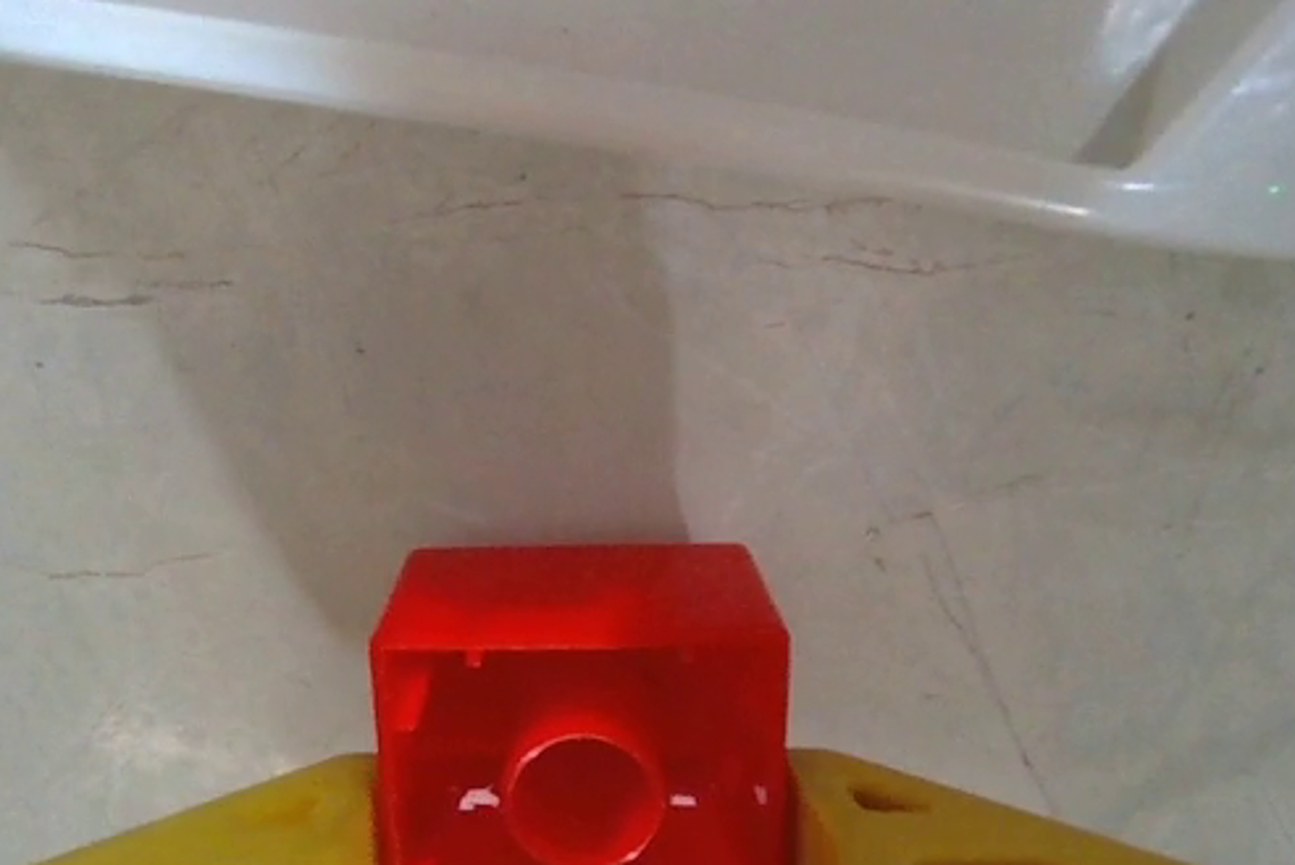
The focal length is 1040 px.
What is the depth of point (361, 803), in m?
0.080
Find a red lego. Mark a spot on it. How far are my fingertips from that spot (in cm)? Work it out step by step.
Where the fingertips would meet: pixel (582, 808), depth ≈ 9.3 cm
Red lego: pixel (581, 703), depth ≈ 7.9 cm
Forward = object depth - fingertip depth = 7.9 - 9.3 = -1.4 cm
Right of the fingertips ≈ 0.0 cm
Down from the fingertips ≈ -1.3 cm
Total distance = sqrt(forward^2 + right^2 + down^2) = sqrt((-1.4)^2 + 0.0^2 + (-1.3)^2) = 1.9 cm
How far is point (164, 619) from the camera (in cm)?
10.2
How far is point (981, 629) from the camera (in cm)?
10.2
